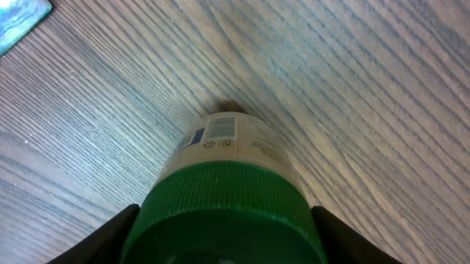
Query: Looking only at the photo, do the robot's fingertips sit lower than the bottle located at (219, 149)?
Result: yes
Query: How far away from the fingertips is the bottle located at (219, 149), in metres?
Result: 0.029
